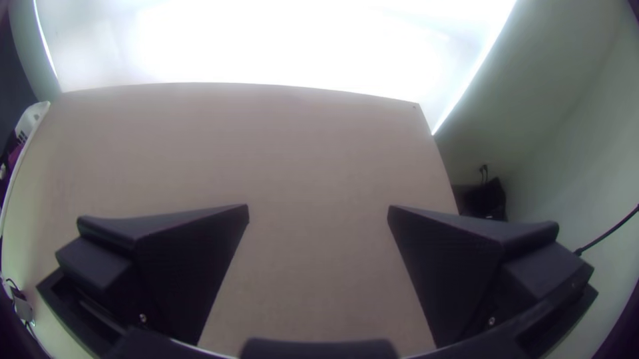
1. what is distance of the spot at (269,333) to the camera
217mm.
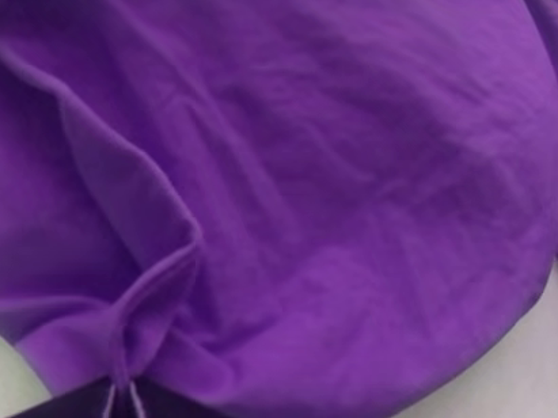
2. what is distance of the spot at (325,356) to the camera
133mm.
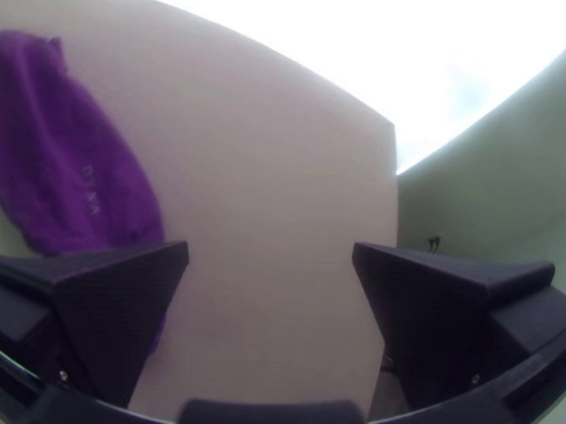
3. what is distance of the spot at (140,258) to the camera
71mm.
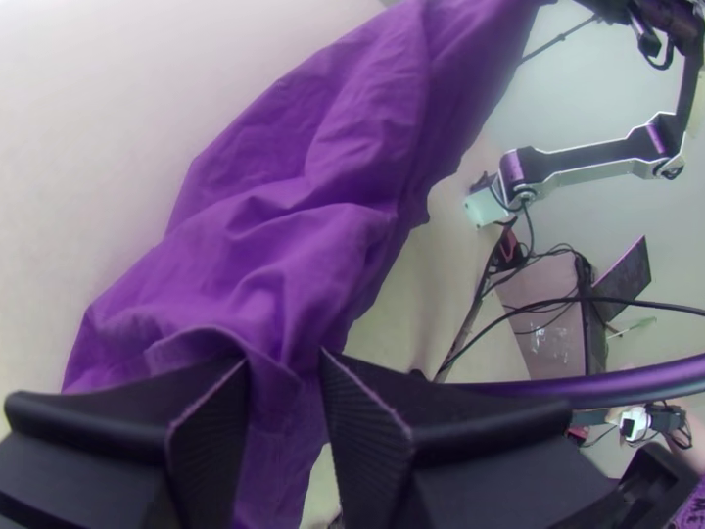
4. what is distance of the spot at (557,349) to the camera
778mm.
